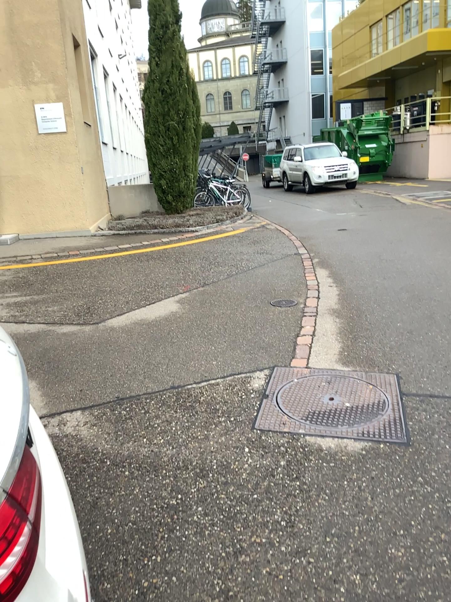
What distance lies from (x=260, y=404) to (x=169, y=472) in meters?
0.79

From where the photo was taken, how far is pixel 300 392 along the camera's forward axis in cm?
312

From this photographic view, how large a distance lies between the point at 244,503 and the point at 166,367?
1491 millimetres

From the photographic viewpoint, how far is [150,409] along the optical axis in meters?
3.01

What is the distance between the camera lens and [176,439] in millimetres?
2680

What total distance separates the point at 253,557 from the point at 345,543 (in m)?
0.37

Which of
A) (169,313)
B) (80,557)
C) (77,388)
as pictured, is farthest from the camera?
(169,313)

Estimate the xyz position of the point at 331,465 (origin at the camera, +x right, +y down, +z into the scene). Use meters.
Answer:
(0.52, 0.83, 2.41)

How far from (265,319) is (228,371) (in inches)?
39.7

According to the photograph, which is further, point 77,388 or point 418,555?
point 77,388

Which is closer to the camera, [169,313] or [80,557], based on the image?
[80,557]

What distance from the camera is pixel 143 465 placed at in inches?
97.6

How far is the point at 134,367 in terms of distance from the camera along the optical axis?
140 inches

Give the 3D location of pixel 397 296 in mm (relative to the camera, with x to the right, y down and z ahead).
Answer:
(1611, 18, 4664)

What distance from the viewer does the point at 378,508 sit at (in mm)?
2129

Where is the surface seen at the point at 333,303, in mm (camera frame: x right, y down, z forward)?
(1017, 84, 4660)

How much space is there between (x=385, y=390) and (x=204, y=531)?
154 centimetres

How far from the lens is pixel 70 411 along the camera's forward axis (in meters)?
3.02

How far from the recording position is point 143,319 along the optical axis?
4523mm

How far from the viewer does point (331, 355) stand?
3.66m

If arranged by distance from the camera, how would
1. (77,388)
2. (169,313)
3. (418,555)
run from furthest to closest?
(169,313) > (77,388) > (418,555)

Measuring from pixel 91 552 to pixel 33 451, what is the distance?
947 mm
